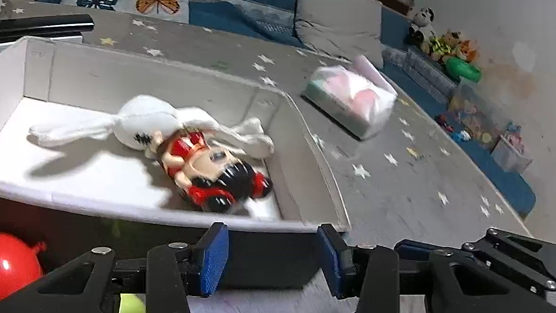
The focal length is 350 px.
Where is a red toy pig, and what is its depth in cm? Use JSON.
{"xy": [0, 270], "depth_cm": 13.3}
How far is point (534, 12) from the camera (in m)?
1.69
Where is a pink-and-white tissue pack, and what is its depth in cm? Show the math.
Location: (349, 98)
Endpoints: (321, 67), (388, 120)
Size in pixels = sqrt((388 - 321)**2 + (120 - 67)**2) = 85 px
Physical size ~ 13.1 cm
Distance = focal length * physical size / size in pixels = 350 * 13.1 / 85 = 53.9 cm
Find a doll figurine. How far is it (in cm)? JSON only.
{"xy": [215, 174], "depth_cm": 25.1}
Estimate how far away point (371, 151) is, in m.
0.50
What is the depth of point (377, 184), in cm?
43.3
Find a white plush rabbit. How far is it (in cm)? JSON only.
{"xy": [144, 122], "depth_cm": 28.7}
